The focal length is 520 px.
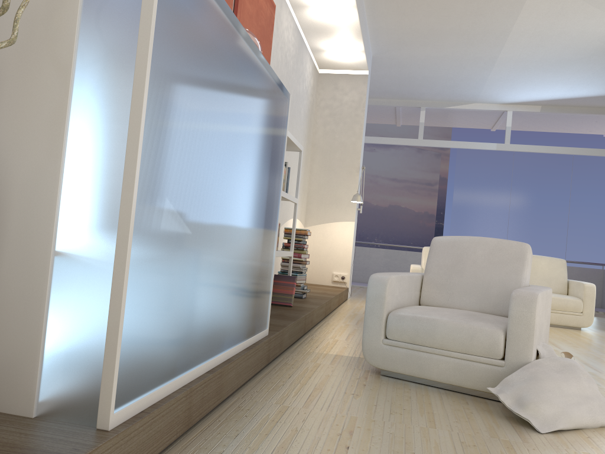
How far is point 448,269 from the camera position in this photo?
11.1 feet

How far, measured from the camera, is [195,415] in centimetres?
190

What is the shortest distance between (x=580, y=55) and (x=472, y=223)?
3.43m

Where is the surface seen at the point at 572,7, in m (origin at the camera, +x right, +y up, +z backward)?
(2.97, 2.42, -5.78)

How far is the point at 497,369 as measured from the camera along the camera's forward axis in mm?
2647

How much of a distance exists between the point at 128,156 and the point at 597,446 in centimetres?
210

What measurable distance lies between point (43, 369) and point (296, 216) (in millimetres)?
3276

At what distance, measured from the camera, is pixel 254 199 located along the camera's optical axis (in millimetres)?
2504

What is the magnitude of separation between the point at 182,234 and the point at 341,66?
6.14m

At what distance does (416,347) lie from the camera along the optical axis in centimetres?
287

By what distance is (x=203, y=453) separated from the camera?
1.69 metres

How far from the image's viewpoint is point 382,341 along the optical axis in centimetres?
297

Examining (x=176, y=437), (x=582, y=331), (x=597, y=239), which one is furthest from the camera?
(x=597, y=239)

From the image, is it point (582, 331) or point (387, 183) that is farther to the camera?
point (387, 183)

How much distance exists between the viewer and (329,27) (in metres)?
6.08

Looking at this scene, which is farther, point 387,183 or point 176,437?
point 387,183

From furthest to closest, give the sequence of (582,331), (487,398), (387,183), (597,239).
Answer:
(387,183) → (597,239) → (582,331) → (487,398)

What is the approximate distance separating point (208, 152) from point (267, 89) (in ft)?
2.67

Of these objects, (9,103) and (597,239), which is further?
(597,239)

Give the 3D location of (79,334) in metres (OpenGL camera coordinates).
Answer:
(-0.60, -0.29, -1.41)

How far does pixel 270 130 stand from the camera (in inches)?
106

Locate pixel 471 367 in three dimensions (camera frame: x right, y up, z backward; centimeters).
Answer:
(88, -73, -271)

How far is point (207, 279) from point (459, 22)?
5.65 meters
